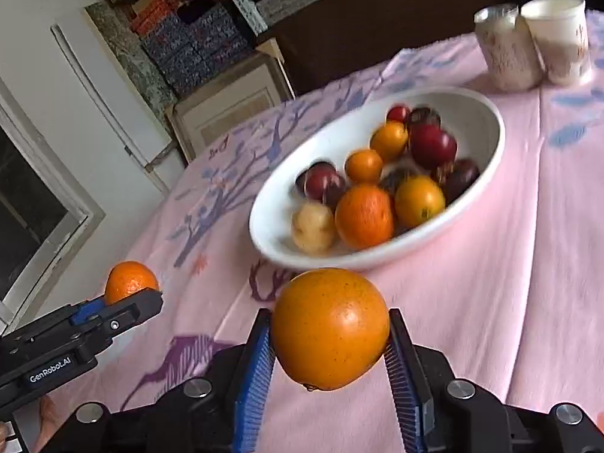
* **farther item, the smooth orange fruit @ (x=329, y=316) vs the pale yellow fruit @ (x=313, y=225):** pale yellow fruit
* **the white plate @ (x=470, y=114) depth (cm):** 33.6
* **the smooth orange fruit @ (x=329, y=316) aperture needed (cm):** 3.6
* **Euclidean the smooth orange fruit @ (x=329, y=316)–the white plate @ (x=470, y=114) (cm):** 30.5
